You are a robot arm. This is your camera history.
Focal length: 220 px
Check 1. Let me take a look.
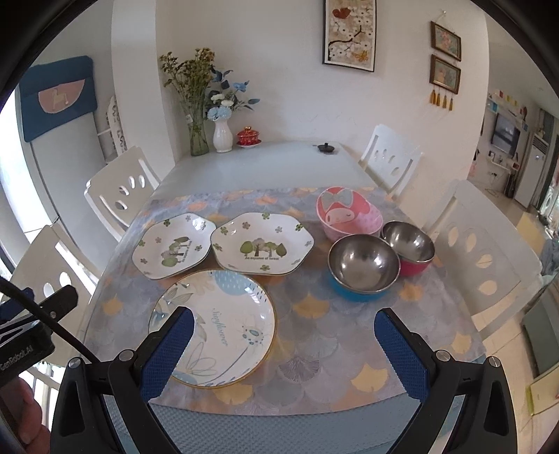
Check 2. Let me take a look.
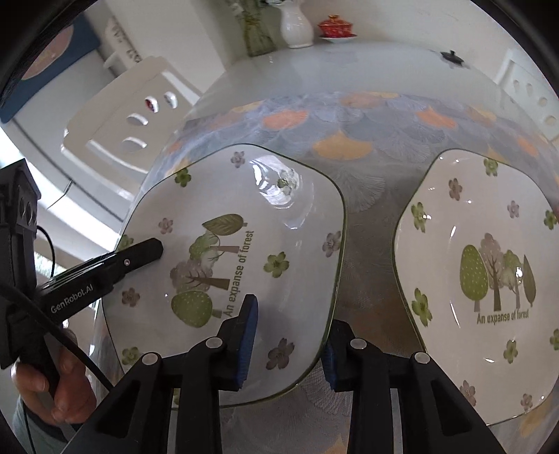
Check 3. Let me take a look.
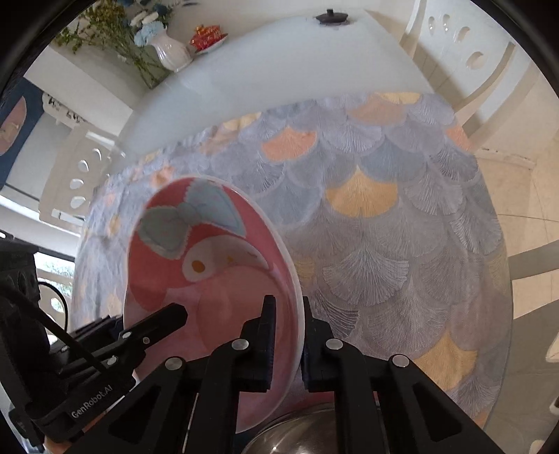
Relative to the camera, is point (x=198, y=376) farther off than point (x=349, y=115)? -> no
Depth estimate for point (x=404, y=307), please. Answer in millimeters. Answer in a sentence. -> From the viewpoint of this photo, point (x=404, y=307) is 124 mm away.
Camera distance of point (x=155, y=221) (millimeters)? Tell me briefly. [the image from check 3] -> Point (x=155, y=221) has a depth from the camera of 133 mm.
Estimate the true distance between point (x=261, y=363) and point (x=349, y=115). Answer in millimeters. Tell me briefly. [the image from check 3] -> Going straight from point (x=261, y=363) to point (x=349, y=115) covers 223 mm.
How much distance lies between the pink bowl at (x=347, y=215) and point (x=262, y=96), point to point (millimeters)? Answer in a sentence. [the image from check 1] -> From the pink bowl at (x=347, y=215) to point (x=262, y=96) it is 757 mm.
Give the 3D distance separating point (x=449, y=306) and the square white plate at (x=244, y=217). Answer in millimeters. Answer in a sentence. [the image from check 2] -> The actual distance between point (x=449, y=306) and the square white plate at (x=244, y=217) is close to 159 mm.
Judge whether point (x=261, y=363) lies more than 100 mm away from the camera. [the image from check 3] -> no
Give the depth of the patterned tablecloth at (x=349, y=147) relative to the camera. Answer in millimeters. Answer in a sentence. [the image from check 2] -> The distance between the lens and the patterned tablecloth at (x=349, y=147) is 179 mm.
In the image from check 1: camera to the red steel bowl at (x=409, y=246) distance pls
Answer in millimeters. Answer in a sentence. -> The distance from the camera to the red steel bowl at (x=409, y=246) is 381 mm.
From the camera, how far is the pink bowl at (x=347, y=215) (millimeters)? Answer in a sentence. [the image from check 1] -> Along the camera's viewing axis, the pink bowl at (x=347, y=215) is 471 mm out.
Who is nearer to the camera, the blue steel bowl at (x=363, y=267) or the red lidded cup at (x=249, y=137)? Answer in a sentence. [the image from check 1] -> In the depth comparison of the blue steel bowl at (x=363, y=267) and the red lidded cup at (x=249, y=137), the closer one is the blue steel bowl.
